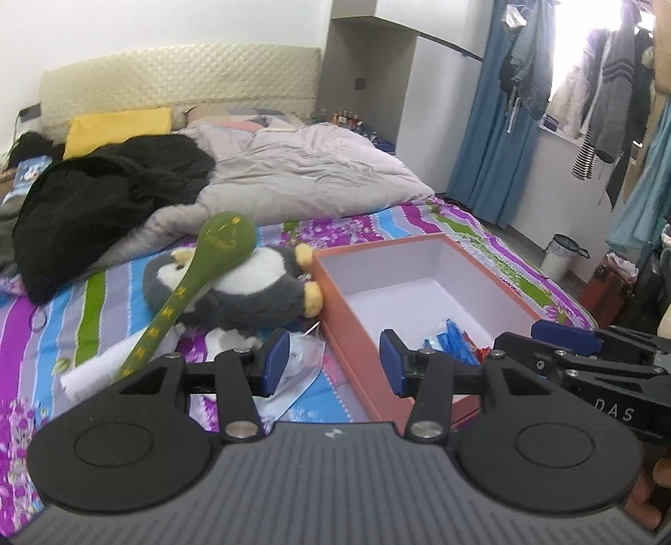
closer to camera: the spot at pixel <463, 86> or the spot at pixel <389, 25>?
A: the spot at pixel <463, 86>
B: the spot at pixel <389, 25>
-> B
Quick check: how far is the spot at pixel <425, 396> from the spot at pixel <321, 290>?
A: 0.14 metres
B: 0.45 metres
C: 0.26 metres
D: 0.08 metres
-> B
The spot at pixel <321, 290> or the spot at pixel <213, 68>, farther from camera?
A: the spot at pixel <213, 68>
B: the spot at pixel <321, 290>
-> A
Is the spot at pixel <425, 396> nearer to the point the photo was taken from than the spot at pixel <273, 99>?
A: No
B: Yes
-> B
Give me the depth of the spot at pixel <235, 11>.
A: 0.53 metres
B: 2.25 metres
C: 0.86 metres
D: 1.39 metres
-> D
